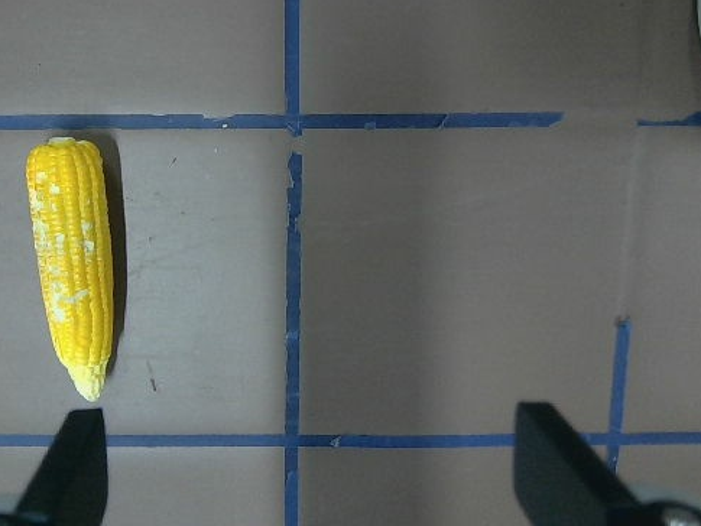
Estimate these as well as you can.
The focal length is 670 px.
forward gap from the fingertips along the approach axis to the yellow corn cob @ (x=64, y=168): 288 mm
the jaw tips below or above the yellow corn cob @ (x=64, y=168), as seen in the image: below
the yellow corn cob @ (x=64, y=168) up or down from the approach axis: up
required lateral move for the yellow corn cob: left
